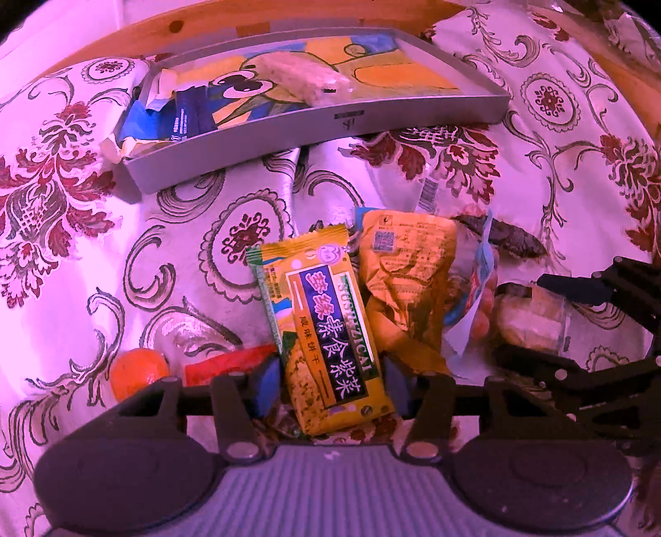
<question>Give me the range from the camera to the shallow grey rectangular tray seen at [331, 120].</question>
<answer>20.3 centimeters.</answer>
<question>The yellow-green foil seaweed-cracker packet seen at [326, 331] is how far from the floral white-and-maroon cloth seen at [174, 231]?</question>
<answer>13.9 centimeters.</answer>
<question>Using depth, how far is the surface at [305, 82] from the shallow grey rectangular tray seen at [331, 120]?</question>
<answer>6.5 centimeters.</answer>
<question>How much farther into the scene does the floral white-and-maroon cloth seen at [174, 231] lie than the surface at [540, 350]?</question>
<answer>4.8 centimeters.</answer>
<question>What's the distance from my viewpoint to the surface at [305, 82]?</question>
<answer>22.5 centimeters.</answer>
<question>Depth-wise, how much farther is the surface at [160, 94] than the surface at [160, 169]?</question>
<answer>6.9 centimeters.</answer>
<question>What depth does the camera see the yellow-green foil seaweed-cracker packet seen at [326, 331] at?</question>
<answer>15.3 centimeters.</answer>
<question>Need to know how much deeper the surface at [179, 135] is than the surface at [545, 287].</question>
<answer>3.7 centimeters.</answer>
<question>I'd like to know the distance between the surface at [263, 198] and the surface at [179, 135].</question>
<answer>10.7 centimeters.</answer>
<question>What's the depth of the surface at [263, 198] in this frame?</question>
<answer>19.5 centimeters.</answer>
